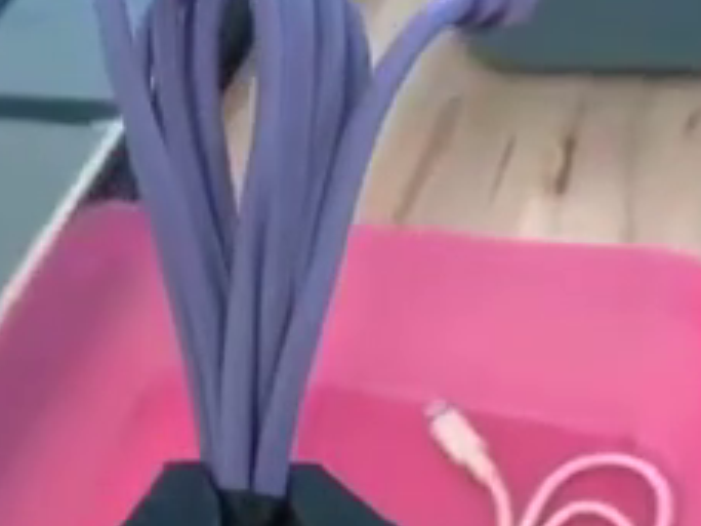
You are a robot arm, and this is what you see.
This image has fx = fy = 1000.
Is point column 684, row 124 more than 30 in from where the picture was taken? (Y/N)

N

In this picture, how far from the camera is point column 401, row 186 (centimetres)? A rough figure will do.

37 cm

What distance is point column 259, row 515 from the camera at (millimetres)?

95 mm

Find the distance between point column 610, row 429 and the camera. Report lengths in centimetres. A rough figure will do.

29 cm

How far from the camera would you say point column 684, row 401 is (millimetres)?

268 mm

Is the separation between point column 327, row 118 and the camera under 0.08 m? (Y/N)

N

